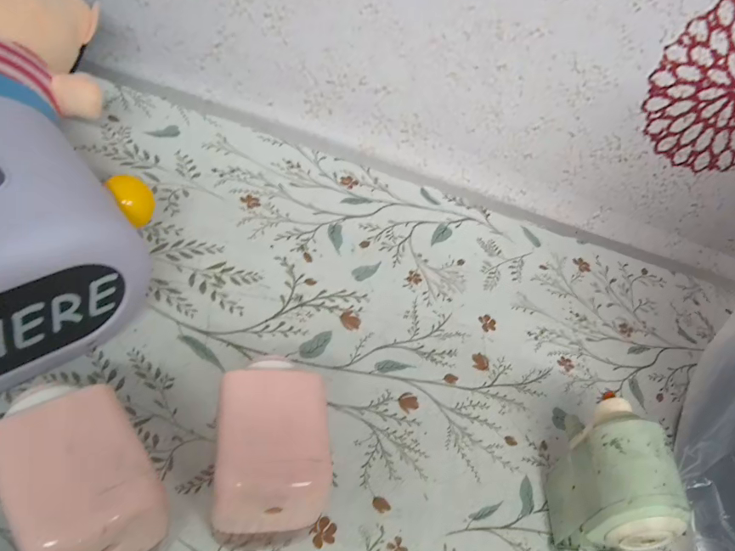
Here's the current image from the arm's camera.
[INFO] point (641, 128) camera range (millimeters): 524
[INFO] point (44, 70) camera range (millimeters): 419
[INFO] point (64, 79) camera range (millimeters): 422
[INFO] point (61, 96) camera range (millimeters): 420
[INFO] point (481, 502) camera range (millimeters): 356
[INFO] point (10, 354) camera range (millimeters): 320
